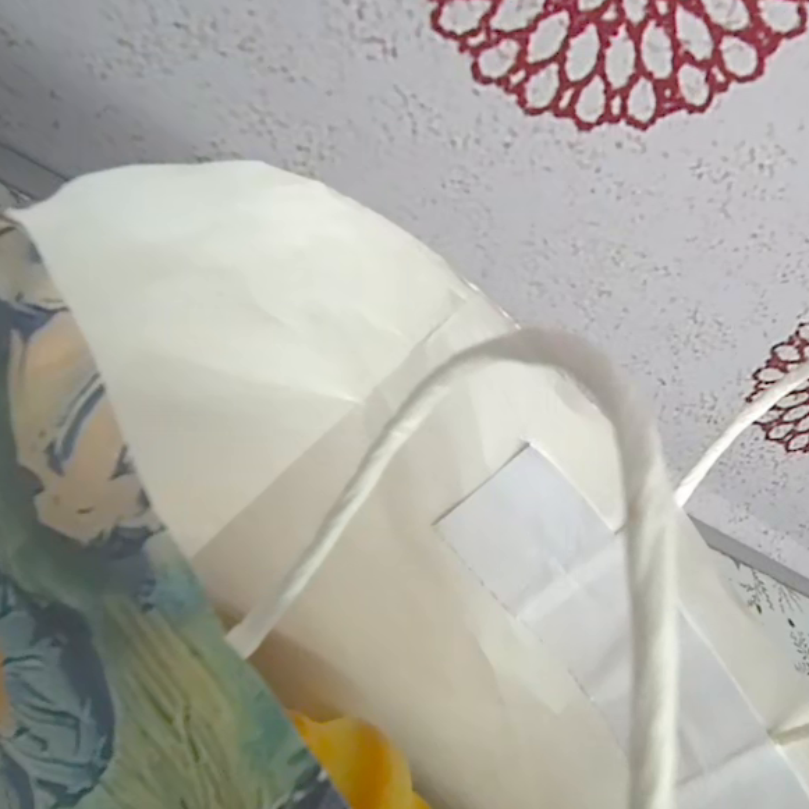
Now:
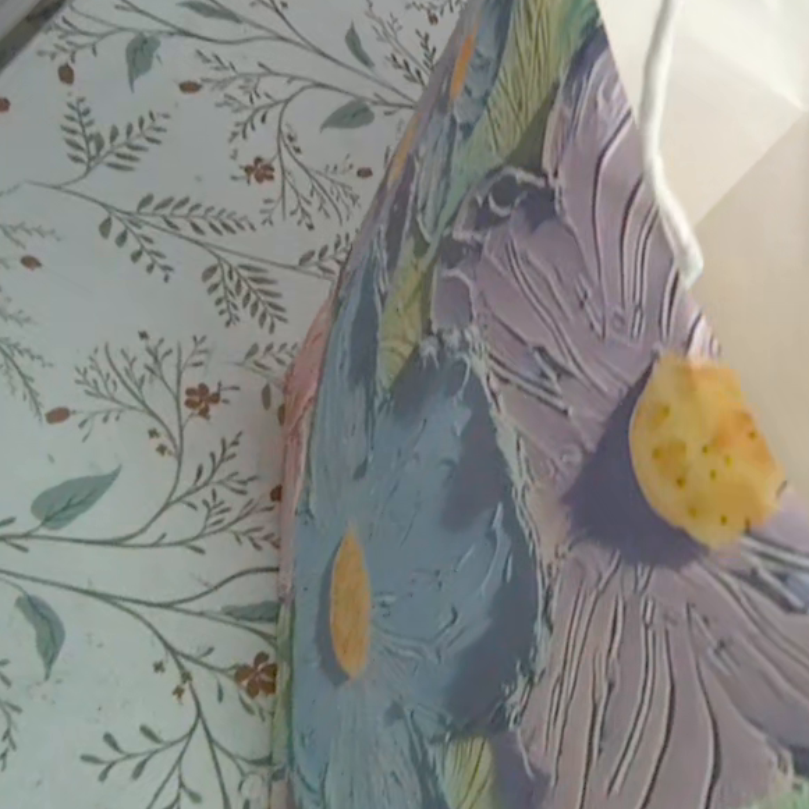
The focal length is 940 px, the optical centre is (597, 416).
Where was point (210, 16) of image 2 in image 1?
out of view
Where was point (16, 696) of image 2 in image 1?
out of view
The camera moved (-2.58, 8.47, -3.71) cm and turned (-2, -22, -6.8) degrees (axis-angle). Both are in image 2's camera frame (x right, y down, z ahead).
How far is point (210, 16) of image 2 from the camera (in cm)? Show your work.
Same point in image 1: out of view, so can't triangulate
Depth ≈ 45.4 cm
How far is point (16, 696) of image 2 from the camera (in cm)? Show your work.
Same point in image 1: out of view, so can't triangulate
Depth ≈ 31.0 cm
